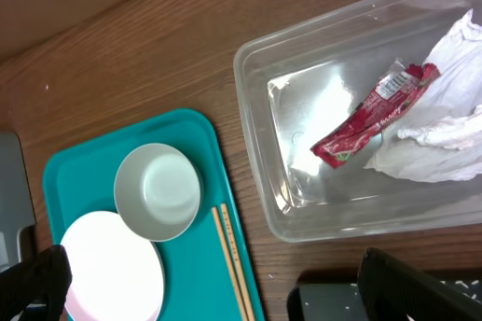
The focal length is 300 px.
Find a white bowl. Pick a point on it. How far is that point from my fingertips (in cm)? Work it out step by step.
Where the fingertips would meet: at (212, 263), depth ≈ 9.5 cm
White bowl: at (156, 184), depth ≈ 41.8 cm
Ahead = object depth - fingertip depth = 41.8 - 9.5 = 32.3 cm
Right of the fingertips ≈ -7.8 cm
Down from the fingertips ≈ 1.0 cm
Total distance = √(ahead² + right² + down²) = √(32.3² + (-7.8)² + 1.0²) = 33.2 cm
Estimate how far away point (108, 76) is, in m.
0.46
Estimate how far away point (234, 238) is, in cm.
38.3
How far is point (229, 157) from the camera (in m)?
0.39
